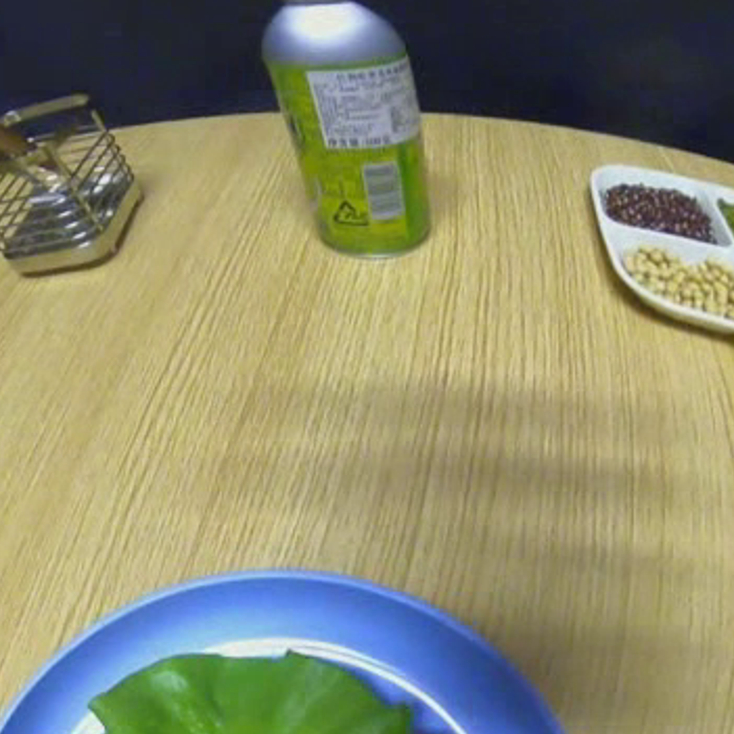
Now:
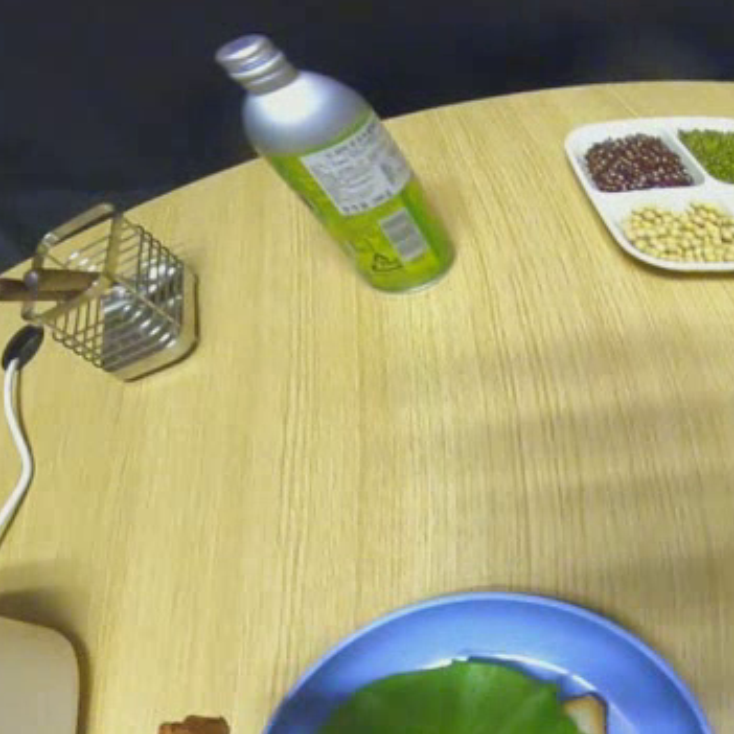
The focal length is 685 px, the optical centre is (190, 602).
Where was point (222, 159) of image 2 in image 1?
[227, 110]
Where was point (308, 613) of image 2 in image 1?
[128, 558]
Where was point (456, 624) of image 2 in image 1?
[304, 610]
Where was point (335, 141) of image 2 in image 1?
[353, 66]
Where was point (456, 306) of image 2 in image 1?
[411, 282]
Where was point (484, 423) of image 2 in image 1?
[402, 402]
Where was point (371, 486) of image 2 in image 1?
[248, 436]
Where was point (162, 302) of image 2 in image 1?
[99, 208]
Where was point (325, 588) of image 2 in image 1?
[155, 536]
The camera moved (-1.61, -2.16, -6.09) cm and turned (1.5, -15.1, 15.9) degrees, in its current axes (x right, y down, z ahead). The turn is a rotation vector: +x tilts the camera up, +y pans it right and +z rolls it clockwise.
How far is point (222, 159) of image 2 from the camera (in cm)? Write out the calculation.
In image 1: (227, 110)
Lens distortion: too large to triangulate
Depth ≈ 57.8 cm
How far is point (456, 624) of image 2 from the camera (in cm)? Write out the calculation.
In image 1: (304, 610)
Lens distortion: too large to triangulate
Depth ≈ 27.3 cm
